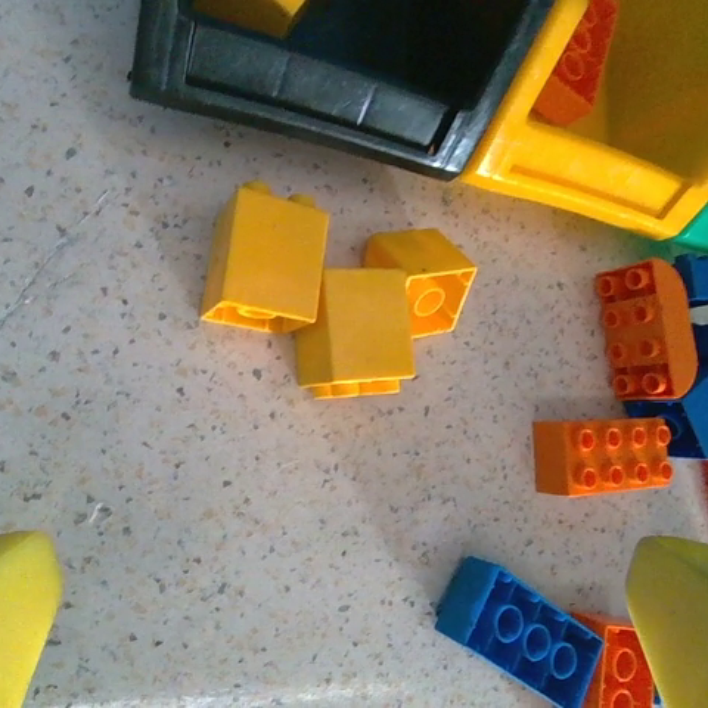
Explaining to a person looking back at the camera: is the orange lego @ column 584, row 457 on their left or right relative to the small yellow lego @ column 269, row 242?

left

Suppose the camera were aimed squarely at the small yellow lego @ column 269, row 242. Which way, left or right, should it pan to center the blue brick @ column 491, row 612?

right

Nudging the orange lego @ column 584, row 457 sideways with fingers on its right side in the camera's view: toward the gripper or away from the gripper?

toward the gripper

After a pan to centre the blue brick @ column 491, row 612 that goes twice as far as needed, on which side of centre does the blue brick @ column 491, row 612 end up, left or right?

left

